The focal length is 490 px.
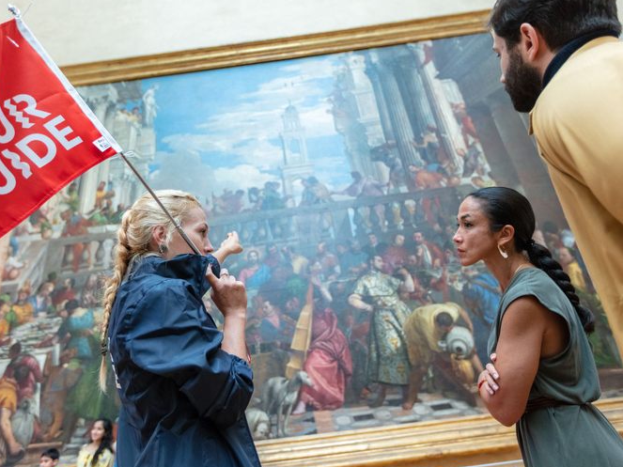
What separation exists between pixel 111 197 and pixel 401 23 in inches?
186

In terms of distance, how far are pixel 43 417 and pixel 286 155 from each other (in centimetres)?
406

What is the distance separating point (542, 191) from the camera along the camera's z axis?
5.93 metres

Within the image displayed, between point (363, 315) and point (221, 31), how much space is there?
4.81 meters

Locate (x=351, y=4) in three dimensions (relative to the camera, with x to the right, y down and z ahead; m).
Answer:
(0.61, -3.47, 7.39)

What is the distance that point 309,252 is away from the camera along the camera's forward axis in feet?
18.7

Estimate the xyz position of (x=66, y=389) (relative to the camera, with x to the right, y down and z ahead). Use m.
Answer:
(-2.58, 1.64, 5.02)

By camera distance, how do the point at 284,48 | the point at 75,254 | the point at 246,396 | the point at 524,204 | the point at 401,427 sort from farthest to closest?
the point at 284,48
the point at 75,254
the point at 401,427
the point at 524,204
the point at 246,396

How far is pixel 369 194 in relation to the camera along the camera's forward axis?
603 cm

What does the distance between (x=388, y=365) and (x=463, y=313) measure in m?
0.99

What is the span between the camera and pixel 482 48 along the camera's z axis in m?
6.86

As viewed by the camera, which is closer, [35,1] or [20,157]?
[20,157]

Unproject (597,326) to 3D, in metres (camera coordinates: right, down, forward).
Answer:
(2.93, 0.96, 5.13)

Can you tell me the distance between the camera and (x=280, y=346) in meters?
5.18

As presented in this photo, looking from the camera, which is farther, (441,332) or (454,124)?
(454,124)

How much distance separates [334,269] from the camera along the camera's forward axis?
18.3 feet

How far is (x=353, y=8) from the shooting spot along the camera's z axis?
7.35m

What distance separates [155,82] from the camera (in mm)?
6933

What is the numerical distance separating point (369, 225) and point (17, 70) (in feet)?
13.5

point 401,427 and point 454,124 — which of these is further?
point 454,124

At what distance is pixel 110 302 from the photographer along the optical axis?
76.1 inches

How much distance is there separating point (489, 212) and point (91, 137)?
1.92m

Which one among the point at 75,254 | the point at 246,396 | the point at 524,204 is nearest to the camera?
the point at 246,396
